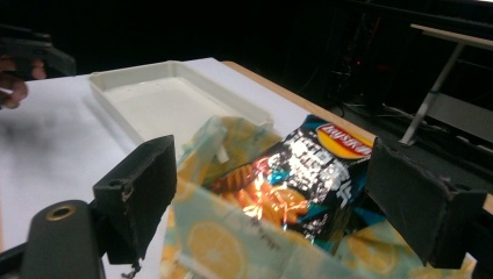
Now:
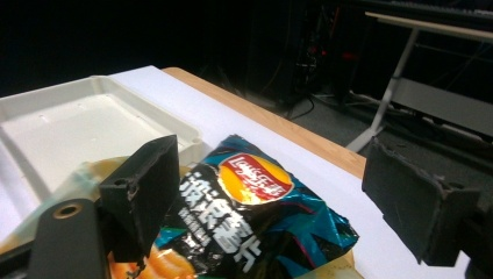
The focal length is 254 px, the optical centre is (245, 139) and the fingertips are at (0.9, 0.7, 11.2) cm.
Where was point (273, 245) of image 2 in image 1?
[357, 195]
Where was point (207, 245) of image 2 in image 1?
[315, 183]
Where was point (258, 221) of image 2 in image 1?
[353, 170]
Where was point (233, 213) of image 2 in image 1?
[333, 162]
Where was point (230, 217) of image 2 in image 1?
[332, 165]
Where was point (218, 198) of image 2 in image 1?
[320, 151]
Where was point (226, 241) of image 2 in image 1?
[329, 181]
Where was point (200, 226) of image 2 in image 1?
[307, 169]
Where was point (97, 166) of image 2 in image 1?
[223, 120]
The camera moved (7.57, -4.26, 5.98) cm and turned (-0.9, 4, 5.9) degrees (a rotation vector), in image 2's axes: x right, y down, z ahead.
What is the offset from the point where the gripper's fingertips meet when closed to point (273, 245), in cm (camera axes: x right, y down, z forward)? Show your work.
In image 1: (357, 195)
Lens distortion: small
With the camera's turn undone = (357, 195) rotated by (0.9, -4, -5.9) degrees = (341, 179)
Disparity in x = 341 - 273 = 68 px
Pixels from centre = 341 - 245 = 96 px
Depth = (focal length * move right - pixels from centre * move ahead) / disparity = (254 * 7.57 - 96 * 5.98) / 68 = (1922.78 - 574.08) / 68 = 1348.7 / 68 = 19.8 cm
Right of the camera = (x - centre x) * depth / focal length = (273 - 245) * 19.8 / 254 = 2.2 cm
Down from the camera = (y - centre y) * depth / focal length = (245 - 139) * 19.8 / 254 = 8.3 cm
Offset = (right, down, depth) - fingertips = (2.2, 8.3, 19.8) - (0.9, 0.7, 11.2) = (1.3, 7.6, 8.6) cm
Between the fingers? no
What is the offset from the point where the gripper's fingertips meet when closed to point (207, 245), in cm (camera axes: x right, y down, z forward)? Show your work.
In image 1: (315, 183)
Lens distortion: small
With the camera's turn undone = (315, 183) rotated by (0.9, -4, -5.9) degrees = (300, 172)
Disparity in x = 300 - 207 = 93 px
Pixels from centre = 300 - 245 = 55 px
Depth = (focal length * move right - pixels from centre * move ahead) / disparity = (254 * 7.57 - 55 * 5.98) / 93 = (1922.78 - 328.9) / 93 = 1593.88 / 93 = 17.1 cm
Right of the camera = (x - centre x) * depth / focal length = (207 - 245) * 17.1 / 254 = -2.6 cm
Down from the camera = (y - centre y) * depth / focal length = (245 - 139) * 17.1 / 254 = 7.1 cm
Offset = (right, down, depth) - fingertips = (-2.6, 7.1, 17.1) - (0.9, 0.7, 11.2) = (-3.5, 6.4, 5.9) cm
Between the fingers? no
